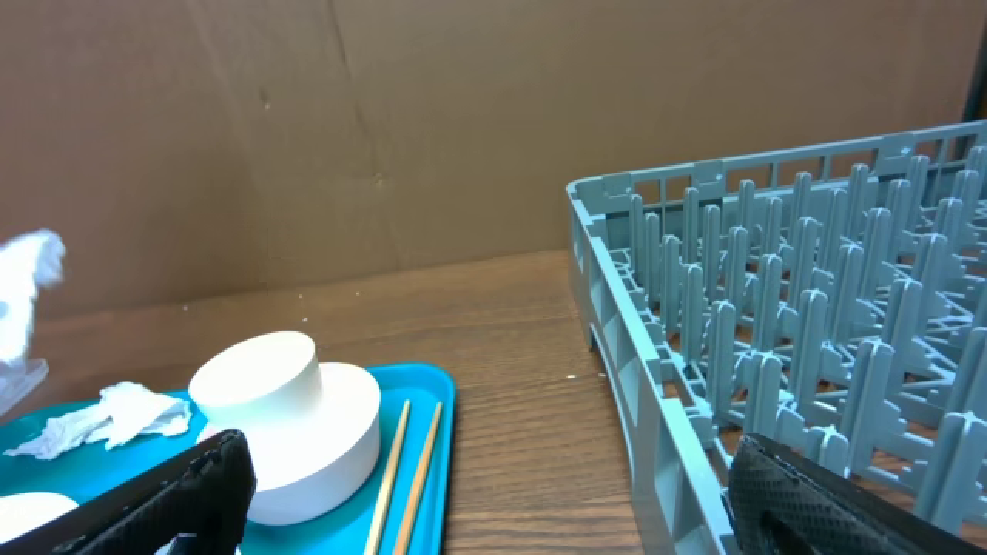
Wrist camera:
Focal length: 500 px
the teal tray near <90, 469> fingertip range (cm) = 44.3
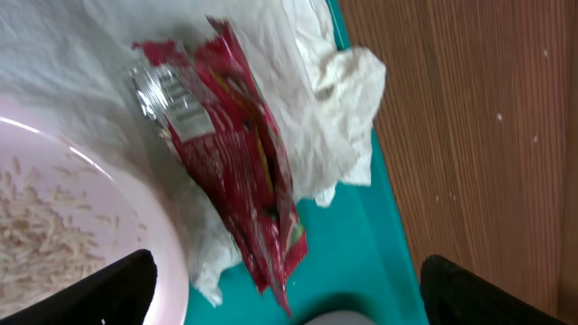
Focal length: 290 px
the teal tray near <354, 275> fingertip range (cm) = 14.2
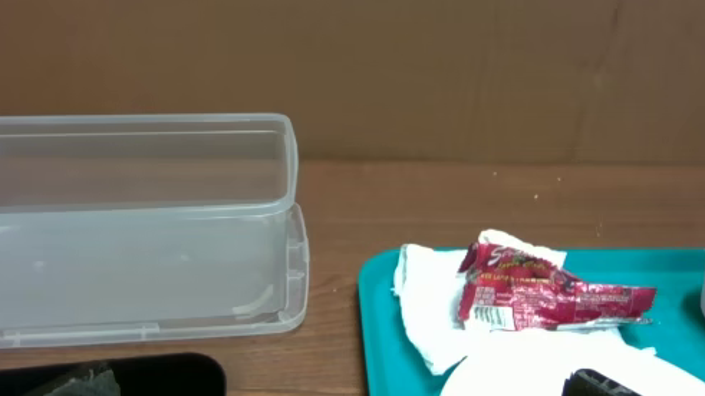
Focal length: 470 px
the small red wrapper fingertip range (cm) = 27.8
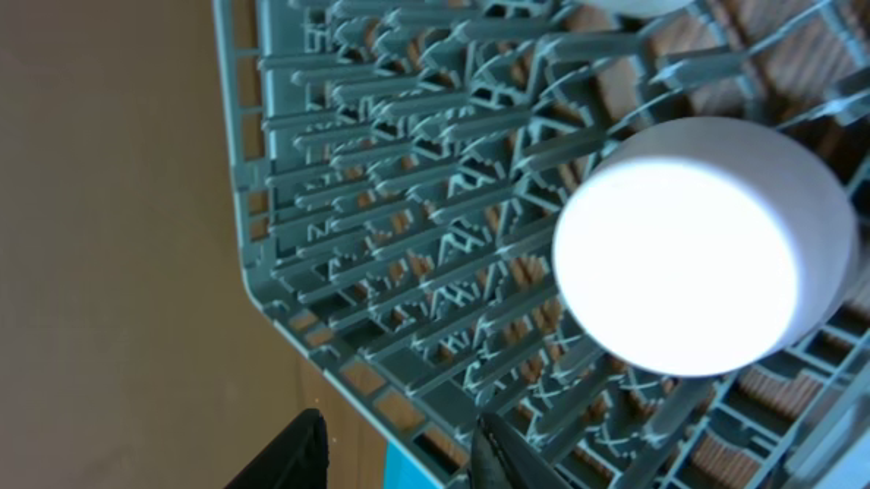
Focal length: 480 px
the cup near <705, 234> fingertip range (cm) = 15.5
